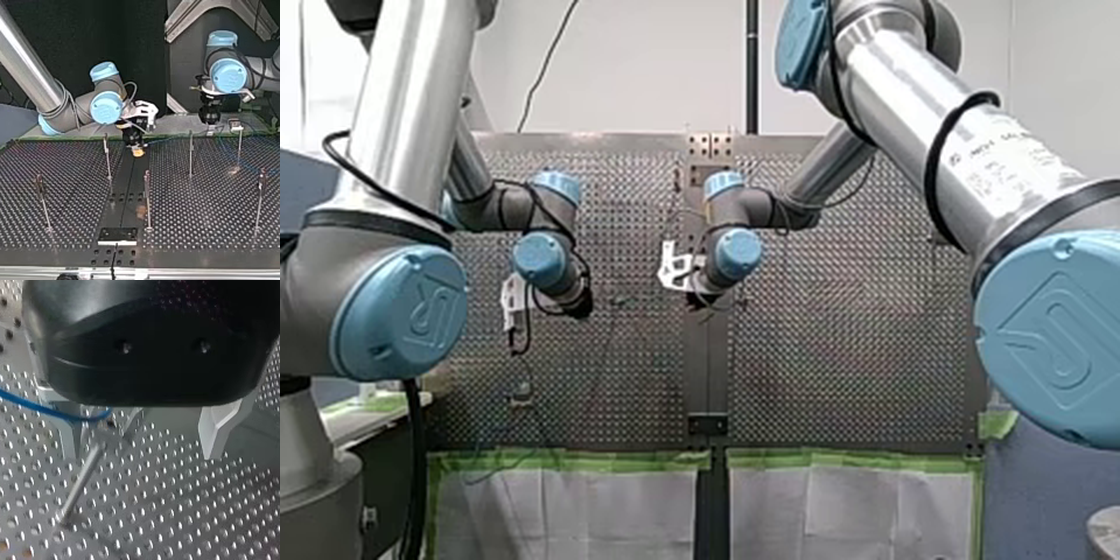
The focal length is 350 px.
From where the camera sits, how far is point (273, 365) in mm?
663

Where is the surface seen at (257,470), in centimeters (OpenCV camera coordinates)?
(14.5, 6.3, 45.1)

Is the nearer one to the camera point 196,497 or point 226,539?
point 226,539

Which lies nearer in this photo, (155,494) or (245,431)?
(155,494)

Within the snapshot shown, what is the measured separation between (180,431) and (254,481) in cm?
10.6

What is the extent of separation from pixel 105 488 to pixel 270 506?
199 millimetres

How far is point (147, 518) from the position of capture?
13.29 inches

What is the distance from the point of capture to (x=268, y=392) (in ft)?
1.95

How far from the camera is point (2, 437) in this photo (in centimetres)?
33.0

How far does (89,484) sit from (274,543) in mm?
206

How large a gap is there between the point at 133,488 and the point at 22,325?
0.26 meters

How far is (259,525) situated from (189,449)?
0.362 feet

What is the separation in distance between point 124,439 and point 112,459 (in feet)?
0.10

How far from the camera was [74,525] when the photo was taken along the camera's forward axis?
30.2cm

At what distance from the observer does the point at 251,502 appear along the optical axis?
409 mm

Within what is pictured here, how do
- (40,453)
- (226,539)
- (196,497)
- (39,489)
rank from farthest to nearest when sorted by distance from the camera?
(196,497)
(226,539)
(40,453)
(39,489)

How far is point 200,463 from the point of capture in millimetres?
417

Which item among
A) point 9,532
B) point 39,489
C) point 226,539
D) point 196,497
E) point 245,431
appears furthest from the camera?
point 245,431

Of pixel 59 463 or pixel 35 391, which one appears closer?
pixel 59 463

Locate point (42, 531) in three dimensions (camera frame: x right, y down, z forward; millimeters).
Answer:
(-80, 92, 287)

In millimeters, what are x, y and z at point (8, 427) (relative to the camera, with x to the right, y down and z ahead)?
(-129, 7, 341)

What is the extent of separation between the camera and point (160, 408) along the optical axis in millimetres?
456

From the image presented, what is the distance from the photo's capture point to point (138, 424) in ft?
1.37
